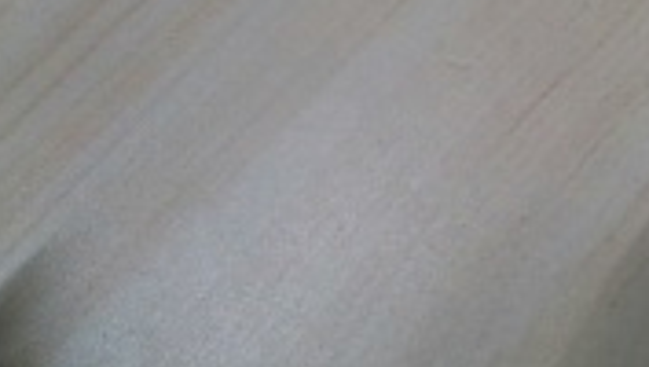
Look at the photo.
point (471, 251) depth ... 0.124 m
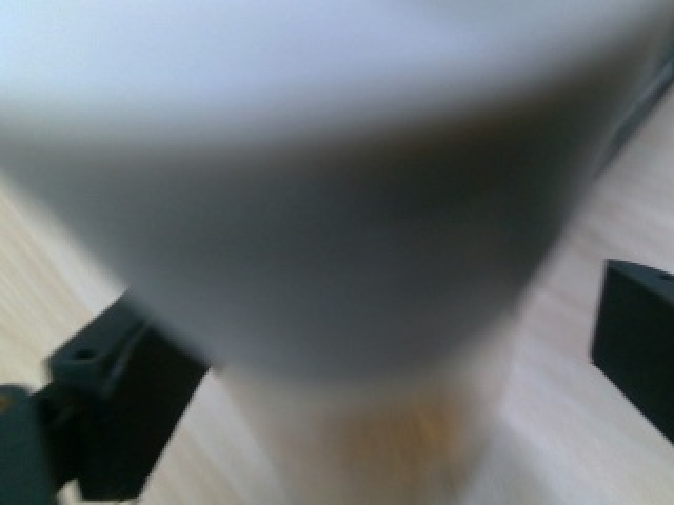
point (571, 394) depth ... 0.128 m
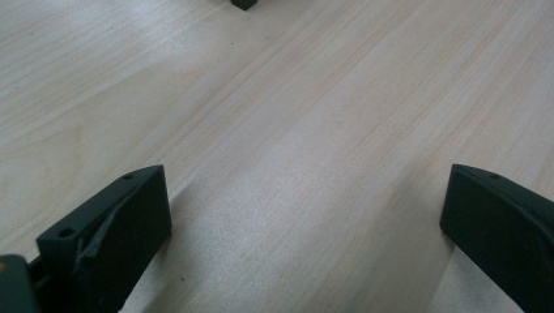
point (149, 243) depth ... 0.079 m
